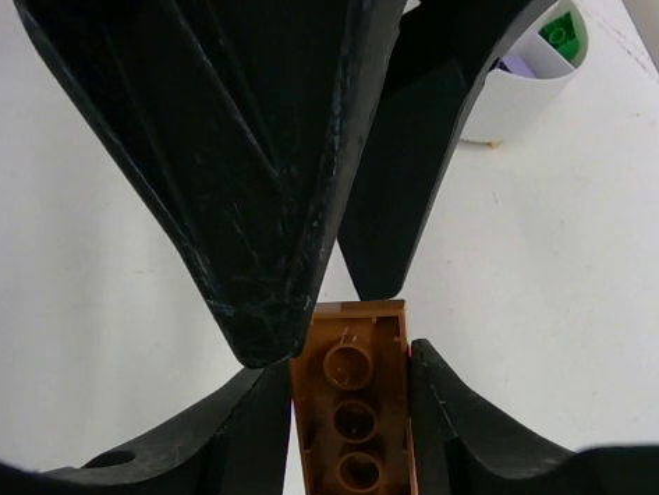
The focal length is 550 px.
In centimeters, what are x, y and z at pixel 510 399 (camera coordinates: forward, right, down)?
(37.3, 12.7, 10.7)

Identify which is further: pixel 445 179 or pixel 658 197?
pixel 658 197

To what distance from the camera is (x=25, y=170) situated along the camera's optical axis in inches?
14.49

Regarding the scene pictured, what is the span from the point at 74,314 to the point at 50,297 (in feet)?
0.056

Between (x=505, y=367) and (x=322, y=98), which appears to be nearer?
(x=322, y=98)

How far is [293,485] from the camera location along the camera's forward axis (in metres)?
0.315

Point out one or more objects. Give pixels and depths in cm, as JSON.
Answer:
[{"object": "green brick", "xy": [562, 39], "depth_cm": 43.9}, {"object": "brown-orange brick", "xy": [354, 424], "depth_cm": 14.0}]

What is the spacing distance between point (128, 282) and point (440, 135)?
0.252 m

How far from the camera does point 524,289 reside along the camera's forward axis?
42.0 cm

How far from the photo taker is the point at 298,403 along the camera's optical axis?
139mm

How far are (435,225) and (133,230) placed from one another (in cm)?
21.8

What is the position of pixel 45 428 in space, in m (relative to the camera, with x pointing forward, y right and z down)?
(0.301, -0.153, 0.098)

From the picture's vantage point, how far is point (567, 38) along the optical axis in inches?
17.38

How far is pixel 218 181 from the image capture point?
101 millimetres

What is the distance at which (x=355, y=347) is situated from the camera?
13.4cm

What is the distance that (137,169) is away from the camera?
102 millimetres

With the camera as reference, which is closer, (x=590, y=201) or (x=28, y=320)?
(x=28, y=320)

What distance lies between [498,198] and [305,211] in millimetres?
389
